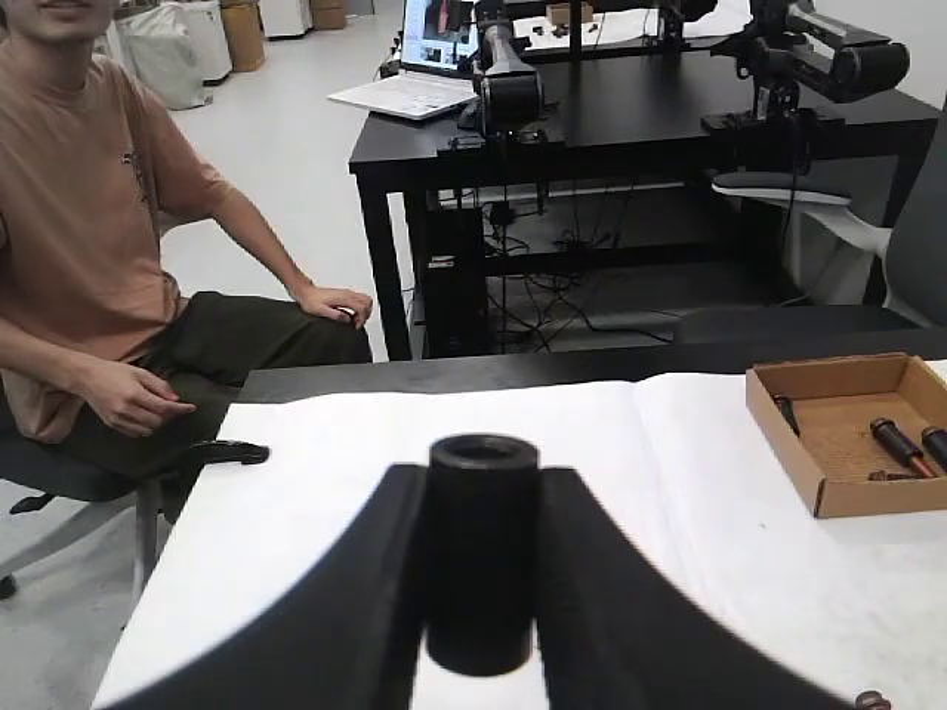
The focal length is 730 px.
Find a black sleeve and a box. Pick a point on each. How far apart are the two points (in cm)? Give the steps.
Black sleeve: at (480, 550), depth ≈ 10.6 cm
Box: at (829, 488), depth ≈ 55.4 cm
Gap in the image plane ≈ 28.1 cm
Depth gap = 55.4 - 10.6 = 44.8 cm
Straight-line distance = √(gap in the image plane² + depth gap²) = √(28.1² + 44.8²) = 52.9 cm
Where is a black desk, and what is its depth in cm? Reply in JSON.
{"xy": [622, 135], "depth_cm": 147.2}
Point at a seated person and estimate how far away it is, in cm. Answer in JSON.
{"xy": [105, 250], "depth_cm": 120.4}
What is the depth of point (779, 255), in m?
2.227
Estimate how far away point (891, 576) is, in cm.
52.2
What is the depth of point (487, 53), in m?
1.318
